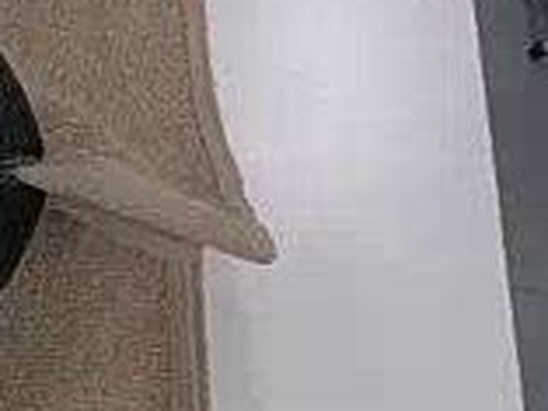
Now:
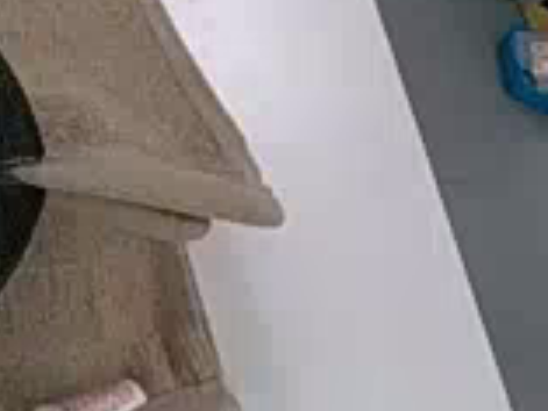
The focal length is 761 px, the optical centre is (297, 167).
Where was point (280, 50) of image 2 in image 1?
[376, 296]
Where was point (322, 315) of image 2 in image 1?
out of view
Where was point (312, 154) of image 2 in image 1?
out of view
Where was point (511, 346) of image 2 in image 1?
out of view
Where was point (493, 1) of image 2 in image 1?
out of view
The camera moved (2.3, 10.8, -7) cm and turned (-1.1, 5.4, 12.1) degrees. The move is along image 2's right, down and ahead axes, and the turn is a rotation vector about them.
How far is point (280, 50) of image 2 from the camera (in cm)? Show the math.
In image 1: (376, 296)
Lens distortion: small
Corrected for the turn = (376, 296) rotated by (1.1, -5.4, -12.1) degrees = (328, 269)
Parallax in y = 269 - 50 = 219 px
Pixels from centre = 269 - 167 = 102 px
Depth = (focal length · move down - pixels from centre · move ahead) / parallax = (761 · 10.8 - 102 · (-7)) / 219 = (8218.8 - (-714)) / 219 = 8932.8 / 219 = 40.8 cm
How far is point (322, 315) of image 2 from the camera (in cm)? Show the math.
In image 1: out of view, so can't triangulate
Depth ≈ 34.2 cm
